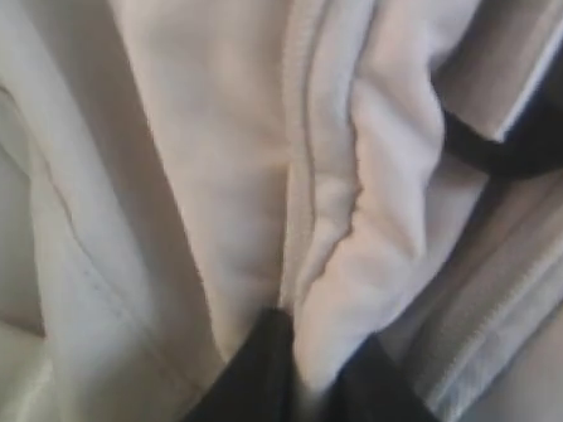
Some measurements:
the surface at (265, 325) observed depth (mm)	106
dist the surface at (312, 333) to the surface at (265, 325) (mm)	12
depth of the surface at (334, 397) (mm)	90
camera depth of the surface at (257, 382) (mm)	89
camera depth of the surface at (364, 326) (mm)	97
the surface at (237, 392) ↔ the surface at (334, 397) distance (mm)	14
the surface at (237, 392) distance from viewpoint (mm)	88
